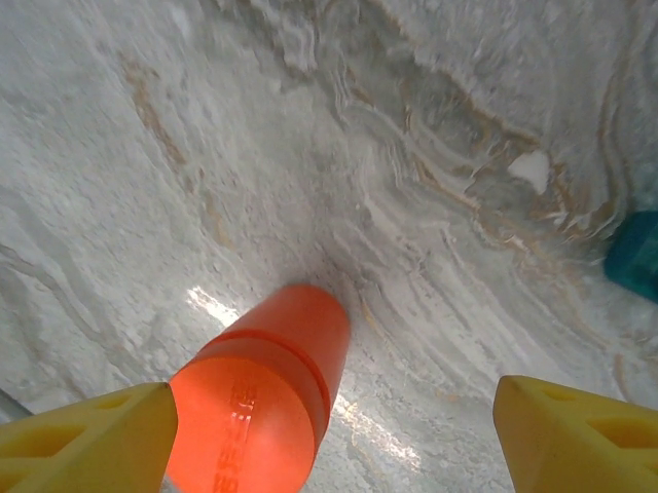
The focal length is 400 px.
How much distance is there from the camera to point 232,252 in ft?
0.738

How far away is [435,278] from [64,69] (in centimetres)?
23.9

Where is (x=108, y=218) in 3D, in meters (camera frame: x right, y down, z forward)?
(-0.129, -0.017, 0.232)

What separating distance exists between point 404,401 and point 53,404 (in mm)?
217

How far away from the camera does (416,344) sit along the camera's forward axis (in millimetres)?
217

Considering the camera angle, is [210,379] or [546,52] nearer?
[210,379]

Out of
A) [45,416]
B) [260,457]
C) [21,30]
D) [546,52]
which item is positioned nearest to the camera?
[45,416]

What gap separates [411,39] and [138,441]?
205 mm

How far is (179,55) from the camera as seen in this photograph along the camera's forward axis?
0.218 metres

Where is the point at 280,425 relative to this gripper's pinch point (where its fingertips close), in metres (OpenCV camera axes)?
(-0.015, 0.016, 0.021)

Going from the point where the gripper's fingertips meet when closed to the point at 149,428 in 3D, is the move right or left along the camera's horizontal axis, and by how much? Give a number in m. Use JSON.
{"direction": "left", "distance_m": 0.038}

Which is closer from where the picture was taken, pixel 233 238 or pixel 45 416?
pixel 45 416

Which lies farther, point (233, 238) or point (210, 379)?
point (233, 238)

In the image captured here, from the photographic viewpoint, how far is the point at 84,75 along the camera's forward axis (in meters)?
0.226

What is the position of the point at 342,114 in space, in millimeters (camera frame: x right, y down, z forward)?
(7, -69, 210)

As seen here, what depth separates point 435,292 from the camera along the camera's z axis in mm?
213

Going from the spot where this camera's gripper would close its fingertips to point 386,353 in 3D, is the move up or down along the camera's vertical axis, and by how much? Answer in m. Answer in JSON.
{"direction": "down", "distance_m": 0.023}

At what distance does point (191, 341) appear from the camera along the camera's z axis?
233 millimetres

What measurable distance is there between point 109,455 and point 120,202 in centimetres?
19.2

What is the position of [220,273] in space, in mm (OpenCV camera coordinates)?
(-62, 15, 227)

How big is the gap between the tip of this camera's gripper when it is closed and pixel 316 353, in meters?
0.046

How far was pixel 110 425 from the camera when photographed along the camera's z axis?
0.070 metres

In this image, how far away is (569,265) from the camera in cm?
20.3

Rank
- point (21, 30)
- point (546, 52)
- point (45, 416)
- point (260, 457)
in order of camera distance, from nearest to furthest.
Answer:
point (45, 416), point (260, 457), point (546, 52), point (21, 30)

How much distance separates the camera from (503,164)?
0.202 meters

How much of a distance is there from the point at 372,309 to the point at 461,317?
0.047 metres
